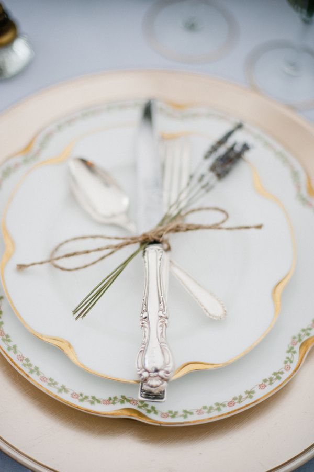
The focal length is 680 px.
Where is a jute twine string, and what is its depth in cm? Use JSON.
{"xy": [134, 240], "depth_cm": 47.3}
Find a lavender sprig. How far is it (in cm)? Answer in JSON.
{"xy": [179, 206], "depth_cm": 50.3}
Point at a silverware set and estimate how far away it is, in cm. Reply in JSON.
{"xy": [153, 207], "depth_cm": 49.5}
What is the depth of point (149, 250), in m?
0.468
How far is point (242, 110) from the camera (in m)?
0.554
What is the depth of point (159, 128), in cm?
53.9
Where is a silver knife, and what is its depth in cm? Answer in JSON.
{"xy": [155, 268], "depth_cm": 46.0}
